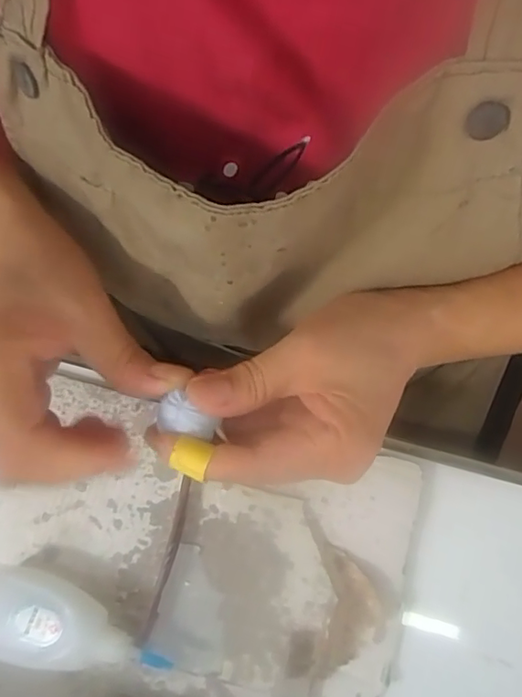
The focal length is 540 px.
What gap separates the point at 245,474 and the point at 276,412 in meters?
0.042

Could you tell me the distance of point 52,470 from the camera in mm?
192

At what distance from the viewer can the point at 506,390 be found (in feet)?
1.444

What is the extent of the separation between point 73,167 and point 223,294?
8.3cm

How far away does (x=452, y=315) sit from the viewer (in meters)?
0.246

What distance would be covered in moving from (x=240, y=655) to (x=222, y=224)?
0.745 ft

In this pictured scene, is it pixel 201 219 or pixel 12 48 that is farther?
pixel 12 48

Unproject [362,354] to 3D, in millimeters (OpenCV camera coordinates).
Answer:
(42, 3, 220)

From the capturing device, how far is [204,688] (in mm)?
279

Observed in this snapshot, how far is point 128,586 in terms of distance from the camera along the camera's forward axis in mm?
296

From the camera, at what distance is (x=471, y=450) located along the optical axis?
42.0 centimetres

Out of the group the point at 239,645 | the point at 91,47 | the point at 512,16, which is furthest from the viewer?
the point at 239,645

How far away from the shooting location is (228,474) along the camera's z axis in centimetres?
20.9

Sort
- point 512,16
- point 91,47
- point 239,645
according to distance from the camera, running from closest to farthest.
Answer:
point 512,16
point 91,47
point 239,645

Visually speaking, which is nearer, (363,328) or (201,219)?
(201,219)

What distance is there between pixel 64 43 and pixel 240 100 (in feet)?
0.214

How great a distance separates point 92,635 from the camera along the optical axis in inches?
10.62

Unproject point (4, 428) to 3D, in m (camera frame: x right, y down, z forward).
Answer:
(-0.091, 0.029, 0.193)

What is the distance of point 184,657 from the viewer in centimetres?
28.2

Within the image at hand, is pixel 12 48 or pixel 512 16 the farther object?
pixel 12 48

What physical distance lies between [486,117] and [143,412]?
226 mm

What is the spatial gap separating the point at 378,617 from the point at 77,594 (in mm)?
158

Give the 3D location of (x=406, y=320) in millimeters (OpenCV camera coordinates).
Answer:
(64, -12, 235)
